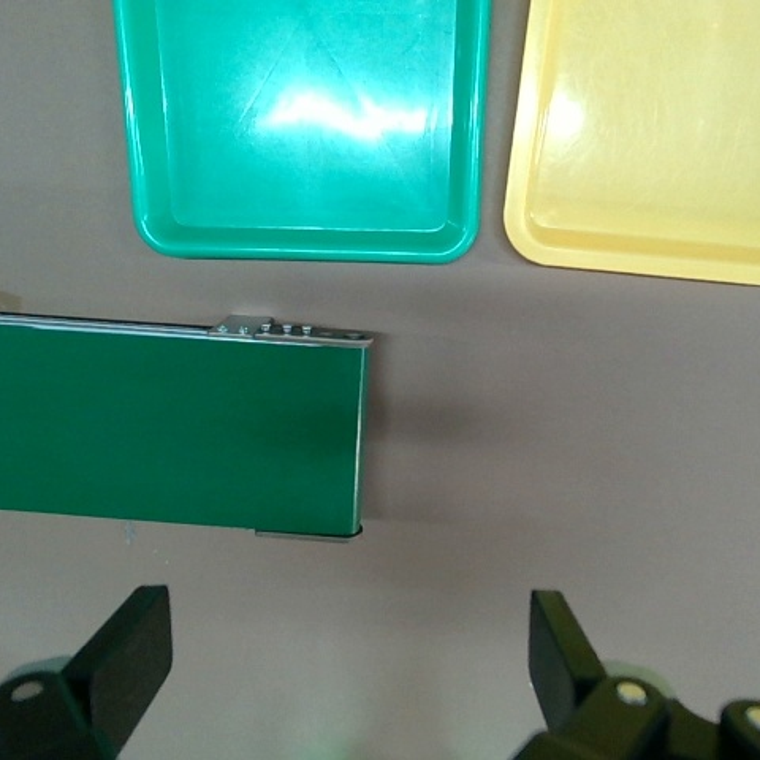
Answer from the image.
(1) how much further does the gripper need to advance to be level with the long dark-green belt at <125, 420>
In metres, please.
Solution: That'd be 0.286 metres.
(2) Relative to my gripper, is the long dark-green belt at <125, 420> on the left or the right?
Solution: My answer: left.
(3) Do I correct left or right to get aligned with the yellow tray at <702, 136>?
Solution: Right, as far as I can tell.
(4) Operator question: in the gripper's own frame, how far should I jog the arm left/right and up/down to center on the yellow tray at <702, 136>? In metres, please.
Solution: Go 0.234 metres to the right and 0.204 metres up.
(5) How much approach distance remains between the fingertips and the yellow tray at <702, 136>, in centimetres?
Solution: I'd say 29.9 centimetres.
